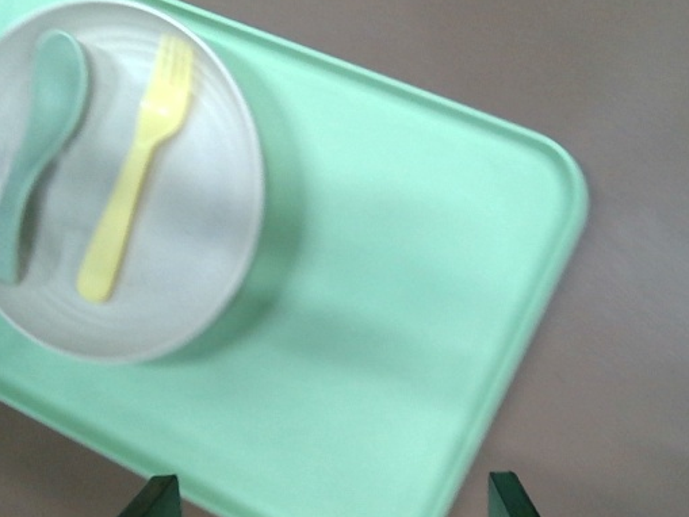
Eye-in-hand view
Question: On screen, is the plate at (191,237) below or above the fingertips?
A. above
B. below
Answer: A.

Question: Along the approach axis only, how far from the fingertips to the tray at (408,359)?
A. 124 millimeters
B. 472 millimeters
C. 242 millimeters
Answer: A.

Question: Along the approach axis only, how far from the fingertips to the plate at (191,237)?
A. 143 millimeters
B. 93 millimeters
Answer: A.

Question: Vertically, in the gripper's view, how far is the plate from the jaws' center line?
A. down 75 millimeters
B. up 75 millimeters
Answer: B.

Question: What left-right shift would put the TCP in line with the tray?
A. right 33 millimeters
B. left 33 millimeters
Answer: A.

